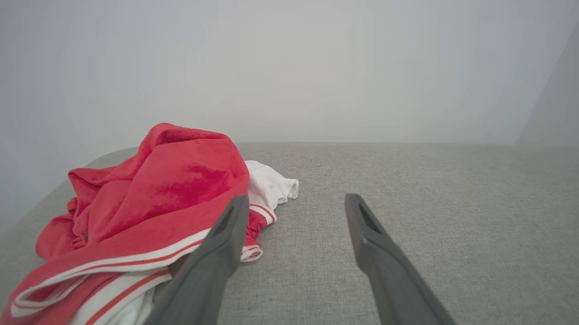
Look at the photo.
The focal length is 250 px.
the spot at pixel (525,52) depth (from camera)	52.6 cm.
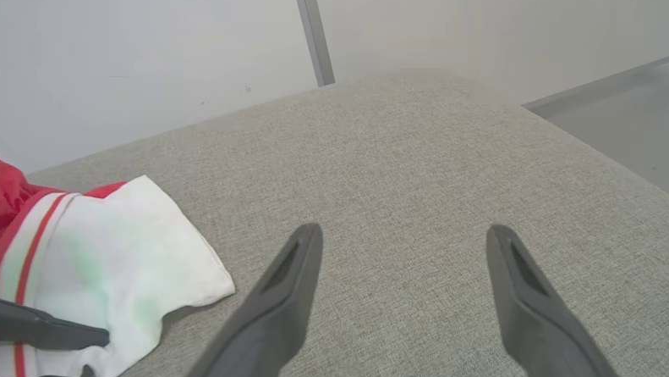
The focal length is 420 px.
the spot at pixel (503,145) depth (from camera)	31.1 cm.
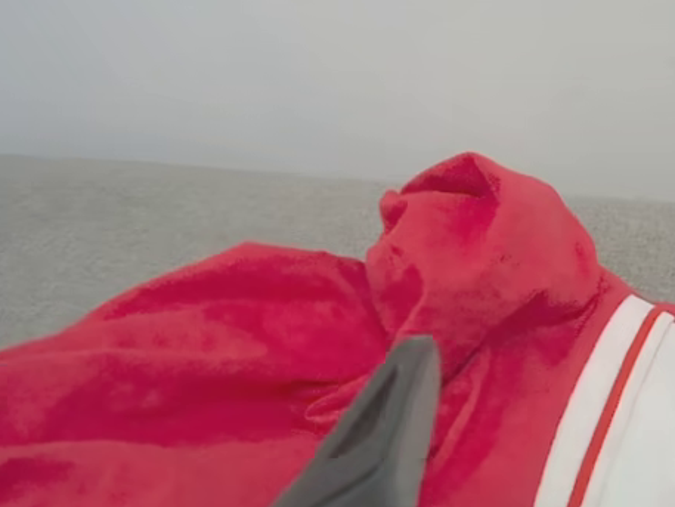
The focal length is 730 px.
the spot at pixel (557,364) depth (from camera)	21.7 cm.
